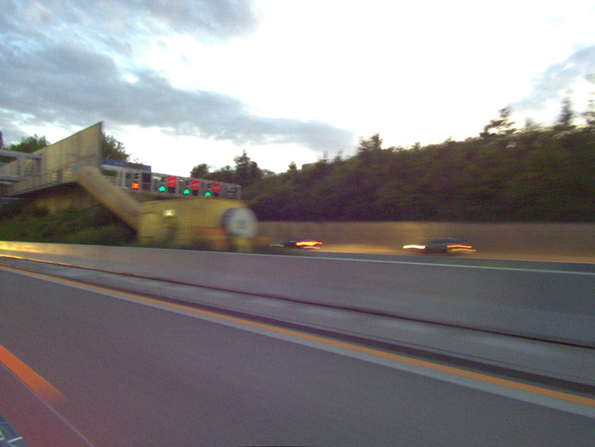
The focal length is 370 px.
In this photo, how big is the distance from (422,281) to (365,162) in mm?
45388

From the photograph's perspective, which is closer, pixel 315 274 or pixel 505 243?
pixel 315 274

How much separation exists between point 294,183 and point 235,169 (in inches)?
591

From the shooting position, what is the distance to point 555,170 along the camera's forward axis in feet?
105

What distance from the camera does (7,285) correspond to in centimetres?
975

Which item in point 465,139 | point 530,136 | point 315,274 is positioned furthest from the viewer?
point 465,139

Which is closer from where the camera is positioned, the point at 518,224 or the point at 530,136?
the point at 518,224

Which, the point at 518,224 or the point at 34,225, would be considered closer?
the point at 34,225

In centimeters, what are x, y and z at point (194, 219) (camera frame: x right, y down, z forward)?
(-502, -19, 1782)

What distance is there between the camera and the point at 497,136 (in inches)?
1696

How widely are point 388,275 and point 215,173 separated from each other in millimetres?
70574

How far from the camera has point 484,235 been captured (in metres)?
31.6

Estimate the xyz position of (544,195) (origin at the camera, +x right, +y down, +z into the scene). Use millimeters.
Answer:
(20548, -2259, 32008)

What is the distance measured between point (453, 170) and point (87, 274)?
132 ft

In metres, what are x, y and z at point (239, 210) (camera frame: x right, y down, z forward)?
(-2.82, -0.59, 17.72)

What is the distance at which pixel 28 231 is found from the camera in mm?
27754

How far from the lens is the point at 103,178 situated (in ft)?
81.0

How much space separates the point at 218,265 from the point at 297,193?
41.7m

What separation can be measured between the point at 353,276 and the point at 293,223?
126ft

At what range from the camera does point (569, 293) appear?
4663 millimetres

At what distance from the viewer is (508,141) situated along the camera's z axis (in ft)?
142

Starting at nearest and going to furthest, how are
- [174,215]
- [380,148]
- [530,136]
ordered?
[174,215] → [530,136] → [380,148]

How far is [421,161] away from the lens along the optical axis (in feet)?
141
